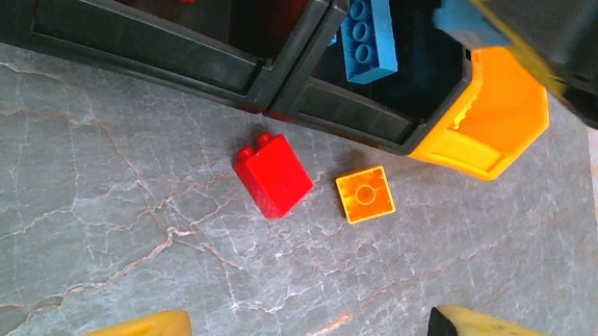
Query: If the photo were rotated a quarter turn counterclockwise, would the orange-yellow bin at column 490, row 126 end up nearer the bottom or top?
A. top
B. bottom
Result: A
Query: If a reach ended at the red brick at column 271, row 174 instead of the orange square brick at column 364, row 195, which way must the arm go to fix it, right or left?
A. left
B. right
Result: B
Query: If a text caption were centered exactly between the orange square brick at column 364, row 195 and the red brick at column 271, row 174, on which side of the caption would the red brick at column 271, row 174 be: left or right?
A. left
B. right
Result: A
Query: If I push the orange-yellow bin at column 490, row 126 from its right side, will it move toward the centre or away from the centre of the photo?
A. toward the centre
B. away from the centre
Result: A
